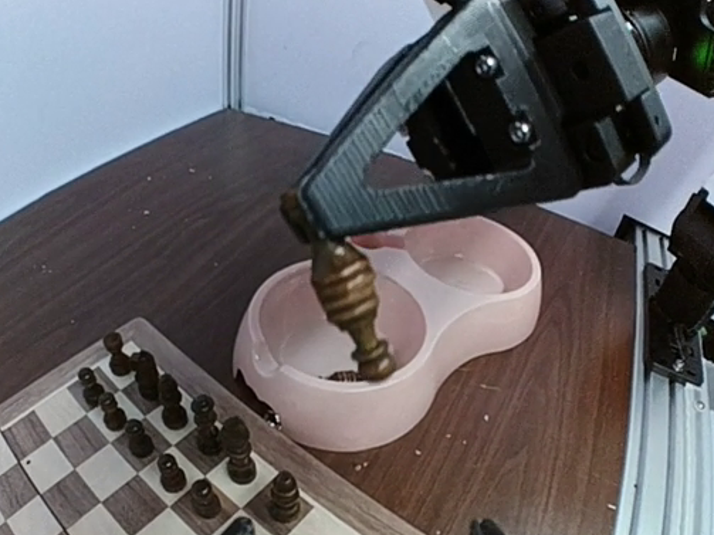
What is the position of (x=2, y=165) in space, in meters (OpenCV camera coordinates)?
(-0.447, -0.136, 0.482)

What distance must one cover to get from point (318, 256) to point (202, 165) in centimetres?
55.5

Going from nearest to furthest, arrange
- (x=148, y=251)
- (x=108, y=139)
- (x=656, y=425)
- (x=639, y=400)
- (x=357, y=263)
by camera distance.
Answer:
(x=357, y=263), (x=656, y=425), (x=639, y=400), (x=148, y=251), (x=108, y=139)

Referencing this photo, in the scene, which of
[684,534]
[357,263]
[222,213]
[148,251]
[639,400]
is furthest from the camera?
[222,213]

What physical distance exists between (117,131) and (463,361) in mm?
589

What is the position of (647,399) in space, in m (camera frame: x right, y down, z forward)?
(0.263, 0.116, 0.365)

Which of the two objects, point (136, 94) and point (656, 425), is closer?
point (656, 425)

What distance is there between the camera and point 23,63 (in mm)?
457

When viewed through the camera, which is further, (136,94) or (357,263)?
(136,94)

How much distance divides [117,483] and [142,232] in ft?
1.019

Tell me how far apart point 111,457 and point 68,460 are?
0.030m

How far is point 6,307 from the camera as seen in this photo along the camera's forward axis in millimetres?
372

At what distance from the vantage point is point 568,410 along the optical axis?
350mm

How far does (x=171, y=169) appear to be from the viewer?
60.6 centimetres

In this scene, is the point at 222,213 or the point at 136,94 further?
the point at 136,94

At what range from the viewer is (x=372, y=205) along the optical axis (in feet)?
0.394

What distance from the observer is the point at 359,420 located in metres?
0.299

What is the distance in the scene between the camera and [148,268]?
1.435 ft

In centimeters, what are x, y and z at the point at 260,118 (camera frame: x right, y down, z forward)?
(-16.2, -25.2, 77.0)

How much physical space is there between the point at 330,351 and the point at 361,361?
253 millimetres

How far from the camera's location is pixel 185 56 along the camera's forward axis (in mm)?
702

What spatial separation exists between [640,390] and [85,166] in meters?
0.738

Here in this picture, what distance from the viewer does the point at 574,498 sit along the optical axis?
0.937 ft
